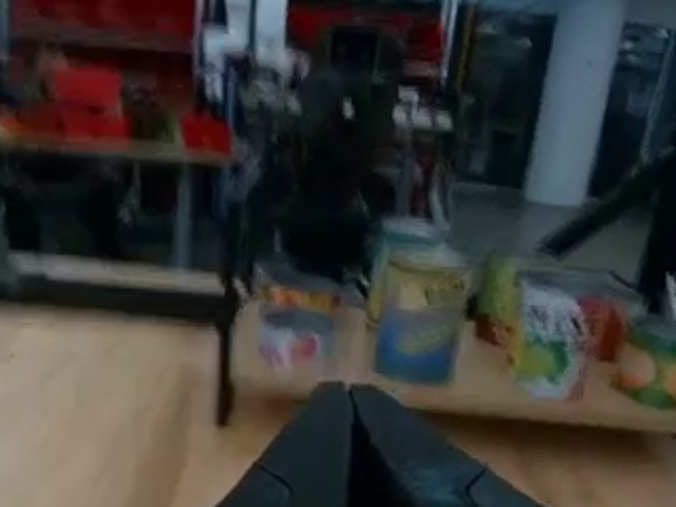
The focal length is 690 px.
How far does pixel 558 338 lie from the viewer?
0.53 m

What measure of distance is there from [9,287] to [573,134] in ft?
16.75

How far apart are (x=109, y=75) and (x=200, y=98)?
0.40m

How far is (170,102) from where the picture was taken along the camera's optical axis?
3185mm

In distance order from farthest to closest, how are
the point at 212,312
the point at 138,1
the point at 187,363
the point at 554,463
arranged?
the point at 138,1
the point at 212,312
the point at 187,363
the point at 554,463

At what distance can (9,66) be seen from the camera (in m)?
3.88

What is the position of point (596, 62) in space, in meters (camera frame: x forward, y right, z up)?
(5.238, 1.880, 1.386)

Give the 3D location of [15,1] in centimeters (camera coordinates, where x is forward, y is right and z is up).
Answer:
(402.5, -190.2, 148.4)

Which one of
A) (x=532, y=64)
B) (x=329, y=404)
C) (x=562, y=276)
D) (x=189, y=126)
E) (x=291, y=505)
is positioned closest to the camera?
(x=291, y=505)

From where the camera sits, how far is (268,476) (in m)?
0.07

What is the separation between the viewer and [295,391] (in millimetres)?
523

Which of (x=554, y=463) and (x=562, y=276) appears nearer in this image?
(x=554, y=463)

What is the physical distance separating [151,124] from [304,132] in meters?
2.76

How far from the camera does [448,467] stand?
7.5 centimetres

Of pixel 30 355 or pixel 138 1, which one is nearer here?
pixel 30 355

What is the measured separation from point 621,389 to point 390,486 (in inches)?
21.81

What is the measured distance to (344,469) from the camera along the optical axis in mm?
74

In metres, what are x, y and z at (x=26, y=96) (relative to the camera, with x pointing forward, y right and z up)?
(3.091, -1.422, 0.713)

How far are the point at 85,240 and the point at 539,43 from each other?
3.51 meters

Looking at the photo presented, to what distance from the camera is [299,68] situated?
1.862 ft

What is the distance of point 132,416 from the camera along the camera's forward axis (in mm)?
525

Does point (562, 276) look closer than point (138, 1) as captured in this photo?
Yes

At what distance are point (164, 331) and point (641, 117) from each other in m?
5.32
